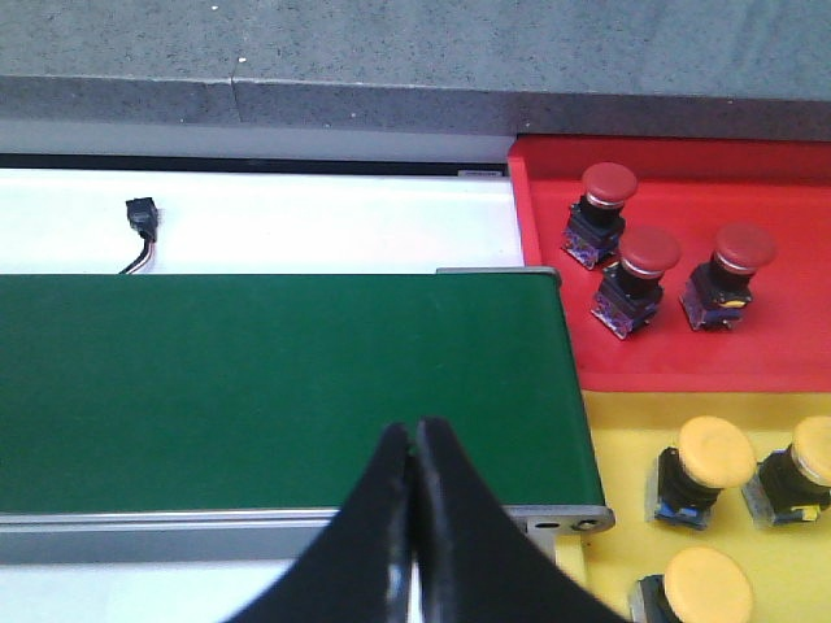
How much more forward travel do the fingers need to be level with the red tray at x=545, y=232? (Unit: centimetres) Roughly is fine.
about 40cm

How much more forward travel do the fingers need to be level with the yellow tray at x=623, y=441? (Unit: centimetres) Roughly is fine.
about 25cm

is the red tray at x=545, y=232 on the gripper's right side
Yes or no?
yes

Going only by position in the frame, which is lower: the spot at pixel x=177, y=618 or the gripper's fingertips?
the spot at pixel x=177, y=618

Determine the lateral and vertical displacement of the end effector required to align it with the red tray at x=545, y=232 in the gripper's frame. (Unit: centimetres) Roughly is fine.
10cm right / 6cm down

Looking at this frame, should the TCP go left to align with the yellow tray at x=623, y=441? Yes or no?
no

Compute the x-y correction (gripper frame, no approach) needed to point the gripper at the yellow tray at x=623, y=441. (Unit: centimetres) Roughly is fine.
13cm right / 16cm down

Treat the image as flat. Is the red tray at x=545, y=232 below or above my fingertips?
above

